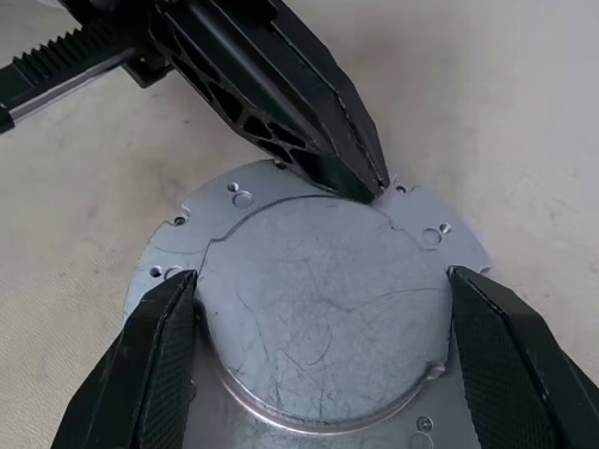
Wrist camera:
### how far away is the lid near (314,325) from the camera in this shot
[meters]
0.101 m

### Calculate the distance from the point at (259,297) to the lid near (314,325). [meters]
0.013 m

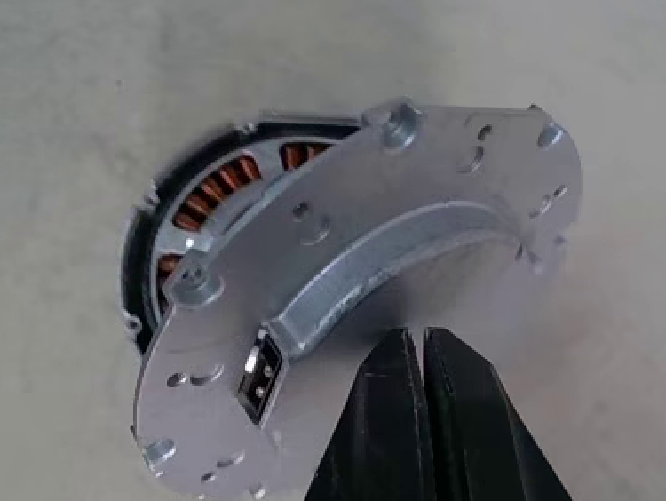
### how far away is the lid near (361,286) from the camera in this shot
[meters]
0.095 m

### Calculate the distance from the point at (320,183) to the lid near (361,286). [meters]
0.015 m

